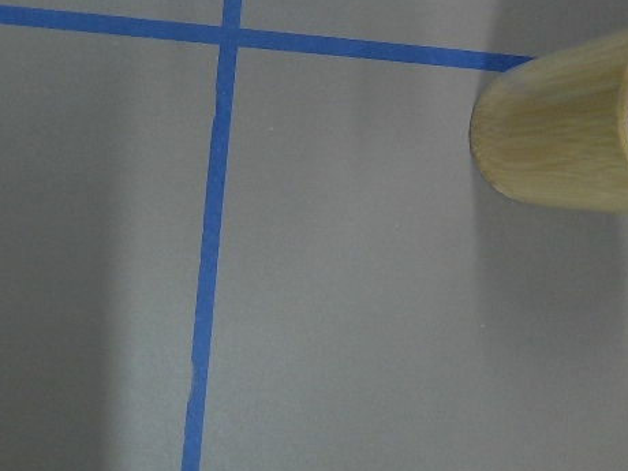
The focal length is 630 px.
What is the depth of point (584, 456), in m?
0.369
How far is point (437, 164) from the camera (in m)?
0.358
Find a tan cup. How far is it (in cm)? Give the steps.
Pixel: (554, 137)
Edge pixels: (573, 48), (573, 206)
Size in pixels = 206 - 48 = 158 px
Real size: about 7.2 cm
Distance from the camera = focal length * real size / size in pixels = 630 * 7.2 / 158 = 28.7 cm
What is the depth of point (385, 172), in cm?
35.7
